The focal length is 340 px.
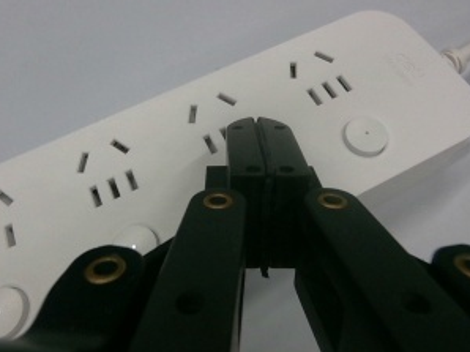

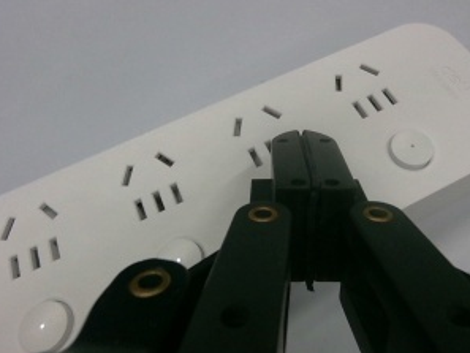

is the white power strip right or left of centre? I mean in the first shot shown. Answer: right
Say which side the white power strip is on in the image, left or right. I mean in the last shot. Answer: right
